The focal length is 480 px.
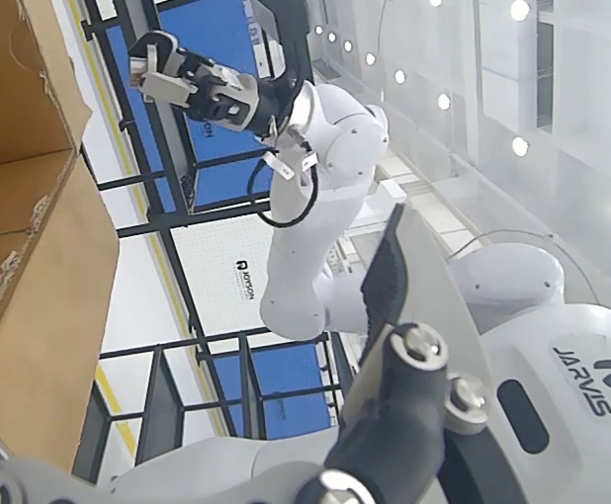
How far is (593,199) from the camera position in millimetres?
5082

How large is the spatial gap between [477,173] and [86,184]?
226.38 inches

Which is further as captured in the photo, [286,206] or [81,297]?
[286,206]

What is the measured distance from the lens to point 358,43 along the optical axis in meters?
6.47

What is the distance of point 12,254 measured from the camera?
305mm

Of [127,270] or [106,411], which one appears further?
[127,270]

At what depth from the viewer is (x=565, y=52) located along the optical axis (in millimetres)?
4660

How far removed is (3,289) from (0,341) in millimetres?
40

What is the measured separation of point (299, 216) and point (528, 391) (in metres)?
0.27

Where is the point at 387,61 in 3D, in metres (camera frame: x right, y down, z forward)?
(1.060, -2.432, 6.325)

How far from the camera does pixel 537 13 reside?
465.7 cm

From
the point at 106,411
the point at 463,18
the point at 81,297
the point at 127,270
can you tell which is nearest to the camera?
the point at 81,297

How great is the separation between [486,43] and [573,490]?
5493 mm

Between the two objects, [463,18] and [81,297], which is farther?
[463,18]

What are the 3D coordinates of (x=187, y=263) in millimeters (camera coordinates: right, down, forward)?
(-890, 102, 3642)

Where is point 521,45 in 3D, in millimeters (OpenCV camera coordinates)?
(2014, -1939, 4884)

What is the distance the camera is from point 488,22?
503.3 centimetres

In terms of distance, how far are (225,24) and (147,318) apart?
6.570 ft

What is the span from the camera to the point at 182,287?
3690mm

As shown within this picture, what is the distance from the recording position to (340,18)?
6.33 m

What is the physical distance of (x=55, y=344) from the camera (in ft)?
1.05

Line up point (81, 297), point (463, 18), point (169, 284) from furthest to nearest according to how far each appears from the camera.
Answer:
point (463, 18) > point (169, 284) > point (81, 297)

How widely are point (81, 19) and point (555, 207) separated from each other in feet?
15.44
